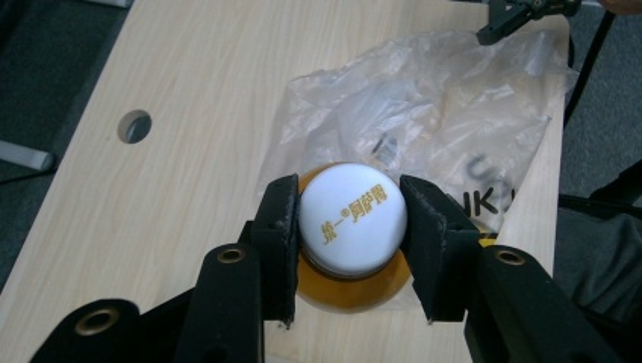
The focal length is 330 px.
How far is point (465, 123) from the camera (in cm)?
34.9
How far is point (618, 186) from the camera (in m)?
0.54
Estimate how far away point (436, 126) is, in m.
0.37
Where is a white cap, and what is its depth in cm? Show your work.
Pixel: (353, 217)
Endpoints: (352, 164), (352, 276)
Span in the image = 276 − 164 = 112 px
Real span ≈ 3.0 cm
Distance from the camera = focal length × real span / span in the image = 330 × 3.0 / 112 = 8.8 cm
